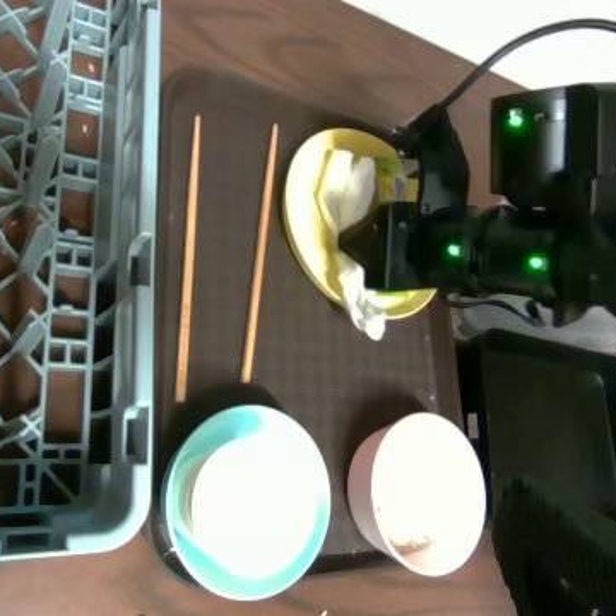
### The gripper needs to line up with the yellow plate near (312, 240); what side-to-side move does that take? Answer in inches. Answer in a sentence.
Taken left-right from the claw, the yellow plate near (312, 240) is located 2.6 in to the right.

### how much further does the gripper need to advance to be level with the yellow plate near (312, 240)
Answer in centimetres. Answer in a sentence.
For the fingertips to be even with the yellow plate near (312, 240), the arm must advance 39.1 cm.

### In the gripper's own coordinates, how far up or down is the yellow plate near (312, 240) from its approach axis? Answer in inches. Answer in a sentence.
The up/down move of the end effector in its own frame that lines it up with the yellow plate near (312, 240) is 3.5 in down.

